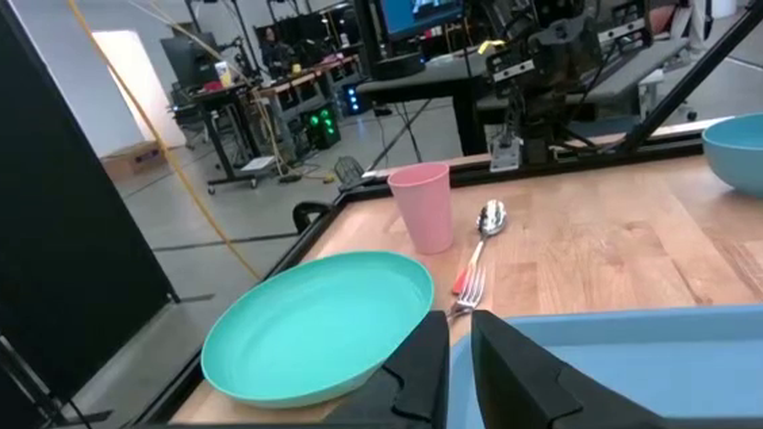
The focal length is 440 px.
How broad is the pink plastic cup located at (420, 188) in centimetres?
About 6.8 centimeters across.
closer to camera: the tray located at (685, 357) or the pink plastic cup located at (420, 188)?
The nearer one is the tray.
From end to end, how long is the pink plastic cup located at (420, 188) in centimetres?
12.6 centimeters, roughly.
